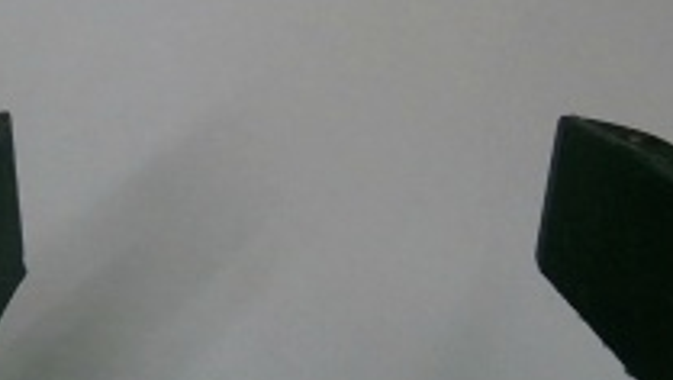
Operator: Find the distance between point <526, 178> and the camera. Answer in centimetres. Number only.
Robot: 22.3
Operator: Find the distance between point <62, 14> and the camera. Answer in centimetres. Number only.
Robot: 17.2
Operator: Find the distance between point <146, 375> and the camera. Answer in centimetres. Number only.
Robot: 14.3
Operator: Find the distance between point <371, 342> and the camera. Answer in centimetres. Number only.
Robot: 17.2
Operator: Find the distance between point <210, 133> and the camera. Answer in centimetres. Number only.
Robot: 17.7
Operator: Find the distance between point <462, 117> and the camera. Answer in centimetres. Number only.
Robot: 22.3
